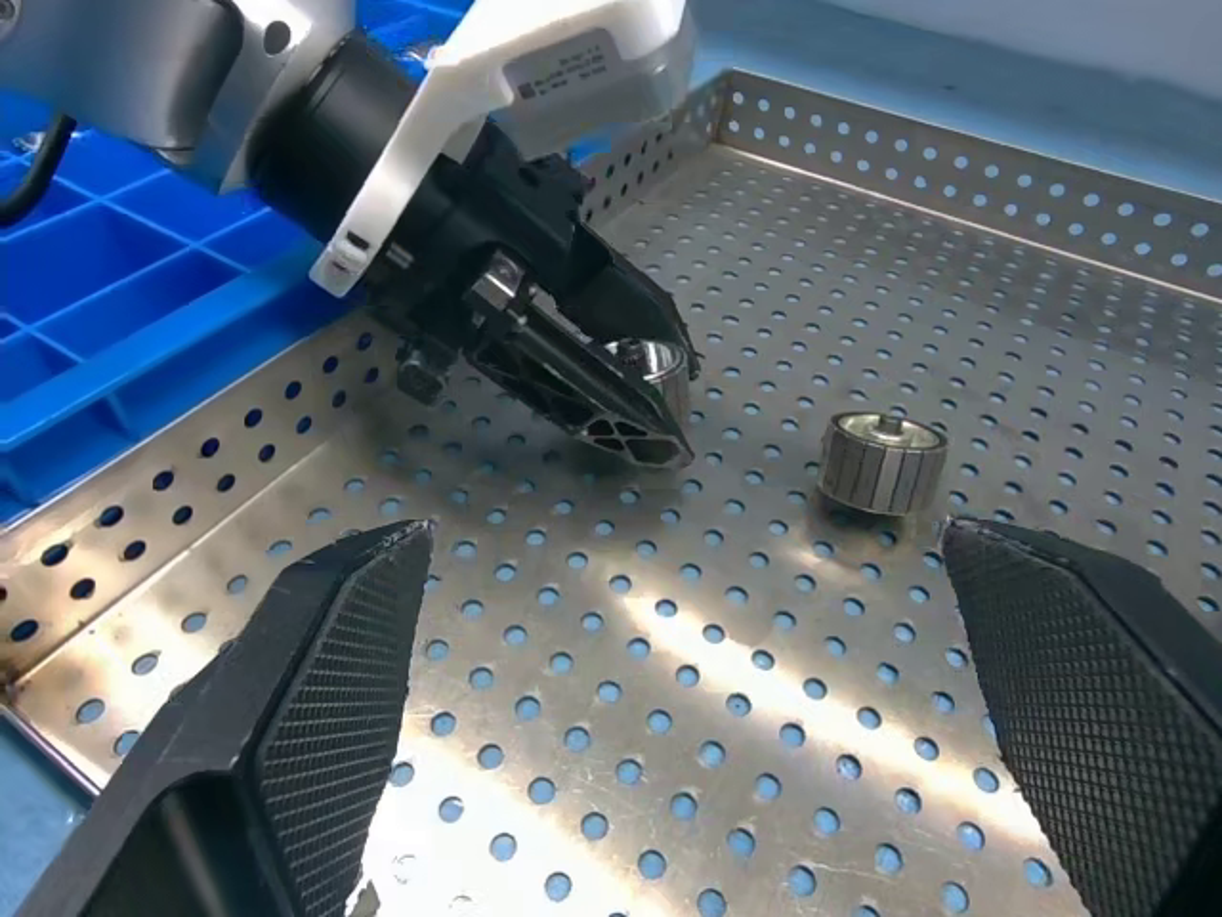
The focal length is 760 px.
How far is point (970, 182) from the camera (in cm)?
37.8
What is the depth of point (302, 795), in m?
0.065
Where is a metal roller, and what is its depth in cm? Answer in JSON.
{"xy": [884, 459], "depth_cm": 23.0}
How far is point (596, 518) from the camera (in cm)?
23.8
